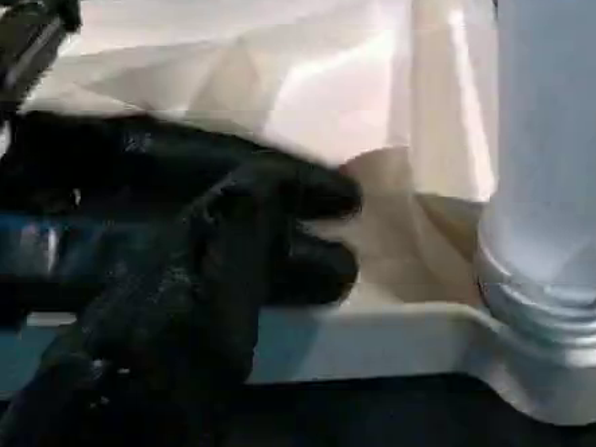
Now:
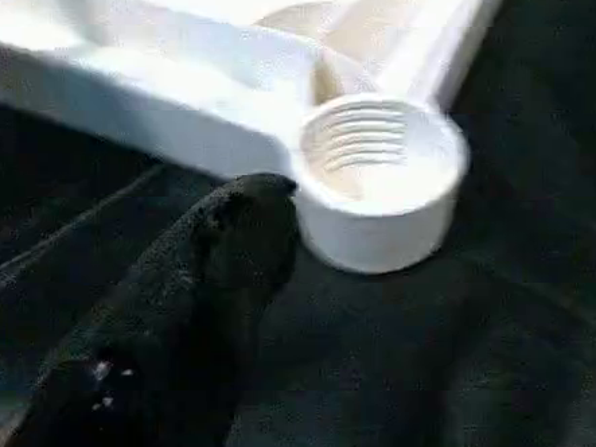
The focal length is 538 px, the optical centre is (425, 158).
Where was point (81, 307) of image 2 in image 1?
out of view
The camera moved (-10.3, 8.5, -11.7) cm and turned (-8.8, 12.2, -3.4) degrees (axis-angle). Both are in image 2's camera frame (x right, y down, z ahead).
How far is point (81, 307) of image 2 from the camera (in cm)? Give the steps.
Same point in image 1: out of view, so can't triangulate
Depth ≈ 18.8 cm
